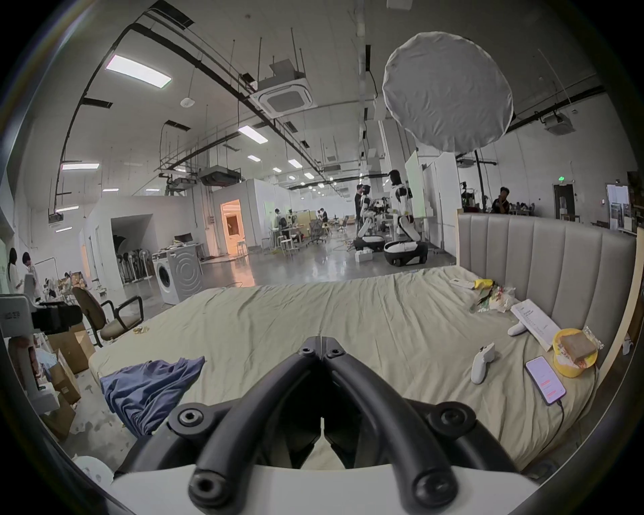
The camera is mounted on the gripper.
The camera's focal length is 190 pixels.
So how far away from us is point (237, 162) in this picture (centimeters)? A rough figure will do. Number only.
699
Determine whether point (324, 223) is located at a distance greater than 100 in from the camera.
yes
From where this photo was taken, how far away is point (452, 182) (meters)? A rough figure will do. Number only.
2.30
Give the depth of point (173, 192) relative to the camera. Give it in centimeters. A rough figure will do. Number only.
619
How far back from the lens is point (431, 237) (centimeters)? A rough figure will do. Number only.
383
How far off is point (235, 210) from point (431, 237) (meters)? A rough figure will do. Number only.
7.22
